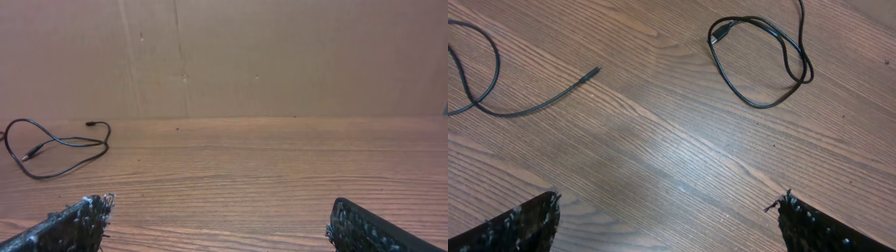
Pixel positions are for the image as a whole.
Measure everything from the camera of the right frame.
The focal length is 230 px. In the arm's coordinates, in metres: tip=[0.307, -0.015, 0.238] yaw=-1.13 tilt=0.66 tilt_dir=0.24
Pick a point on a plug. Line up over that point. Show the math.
Plug: at (720, 33)
Spot straight below the gripper: (646, 179)
Error right in the picture ≈ 0.118 m
Error up in the picture ≈ 0.242 m
Picture right, in the arm's axes = (cos(yaw), sin(yaw)) = (cos(-1.13), sin(-1.13)) = (0.427, -0.904)
Picture up, in the arm's axes = (-sin(yaw), cos(yaw)) = (0.904, 0.427)
Move = error right · picture right + error up · picture up = 0.118 · (0.427, -0.904) + 0.242 · (0.904, 0.427) = (0.269, -0.003) m
Target = tip + move = (0.307, -0.015) + (0.269, -0.003) = (0.576, -0.018) m
Distance to move = √(0.269² + (-0.003)²) = 0.269 m
Lined up before the move (within 0.02 m)? 0.269 ≥ 0.02, so no
